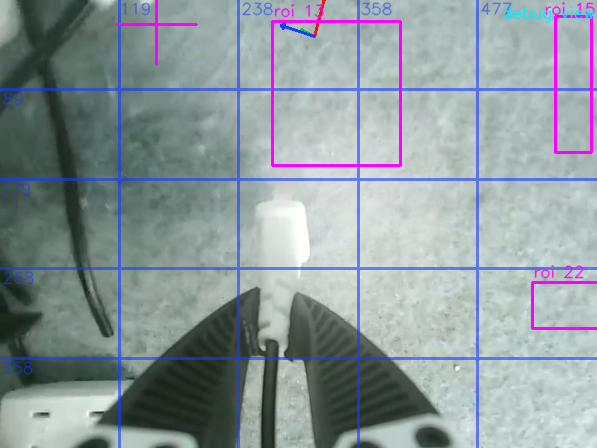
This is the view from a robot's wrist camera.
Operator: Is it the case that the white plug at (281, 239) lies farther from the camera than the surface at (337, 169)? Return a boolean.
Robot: False
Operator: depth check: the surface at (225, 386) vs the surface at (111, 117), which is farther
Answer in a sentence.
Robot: Ranking the surface at (225, 386) and the surface at (111, 117) by depth, the farther comes out as the surface at (111, 117).
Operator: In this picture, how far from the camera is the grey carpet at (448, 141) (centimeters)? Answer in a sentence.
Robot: The depth of the grey carpet at (448, 141) is 15.4 cm.
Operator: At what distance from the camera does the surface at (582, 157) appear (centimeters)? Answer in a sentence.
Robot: The camera sees the surface at (582, 157) at a depth of 15.6 cm.
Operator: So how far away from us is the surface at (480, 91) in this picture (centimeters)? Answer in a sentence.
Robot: The distance between the lens and the surface at (480, 91) is 15.0 cm.
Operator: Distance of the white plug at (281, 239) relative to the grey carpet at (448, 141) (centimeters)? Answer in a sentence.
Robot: A string stretched from the grey carpet at (448, 141) to the white plug at (281, 239) would measure 7.4 cm.
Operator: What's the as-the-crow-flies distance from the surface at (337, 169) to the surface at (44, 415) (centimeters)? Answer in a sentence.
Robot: As the crow flies, the surface at (337, 169) to the surface at (44, 415) is 14.3 cm.
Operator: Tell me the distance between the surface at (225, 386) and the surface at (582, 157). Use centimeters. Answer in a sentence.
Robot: The Euclidean distance from the surface at (225, 386) to the surface at (582, 157) measures 14.8 cm.
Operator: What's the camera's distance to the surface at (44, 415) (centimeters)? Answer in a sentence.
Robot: Seen from the camera, the surface at (44, 415) lies at a depth of 15.7 cm.
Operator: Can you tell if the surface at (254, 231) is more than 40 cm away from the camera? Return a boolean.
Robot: False
